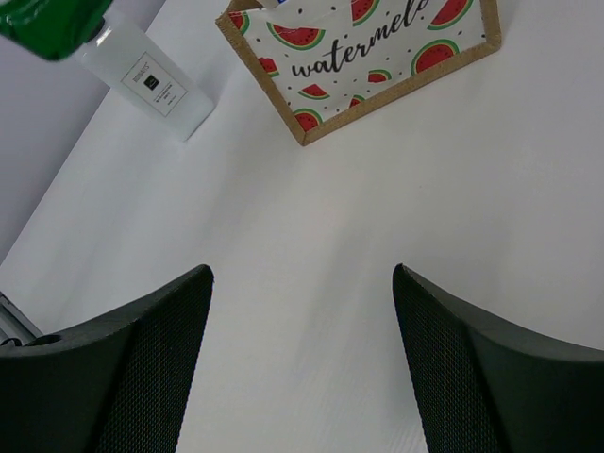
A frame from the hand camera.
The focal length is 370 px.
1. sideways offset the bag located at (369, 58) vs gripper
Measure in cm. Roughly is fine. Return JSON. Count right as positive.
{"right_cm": 6}
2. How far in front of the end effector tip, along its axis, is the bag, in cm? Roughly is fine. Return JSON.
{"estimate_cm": 26}
